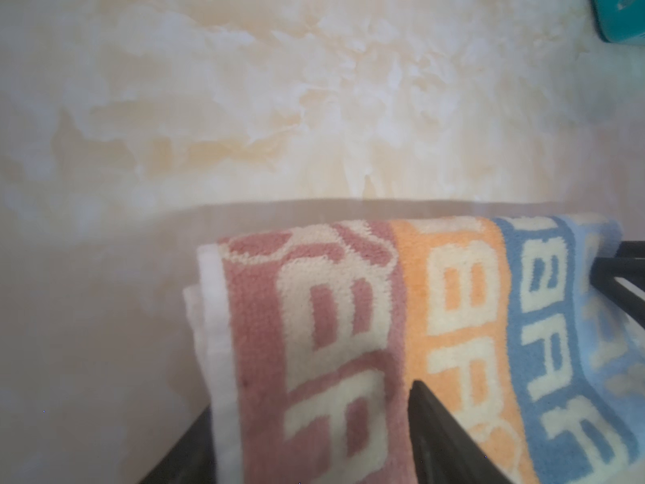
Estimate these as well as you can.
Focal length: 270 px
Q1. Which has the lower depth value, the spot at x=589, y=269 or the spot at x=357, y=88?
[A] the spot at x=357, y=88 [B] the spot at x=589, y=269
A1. [A]

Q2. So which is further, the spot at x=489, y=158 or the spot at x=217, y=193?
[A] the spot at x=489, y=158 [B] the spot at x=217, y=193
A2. [A]

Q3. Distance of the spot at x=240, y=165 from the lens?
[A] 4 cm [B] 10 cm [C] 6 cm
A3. [B]

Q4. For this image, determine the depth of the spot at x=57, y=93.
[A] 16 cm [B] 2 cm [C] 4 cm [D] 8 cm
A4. [D]

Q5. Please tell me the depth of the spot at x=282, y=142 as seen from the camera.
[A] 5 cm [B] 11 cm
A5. [B]

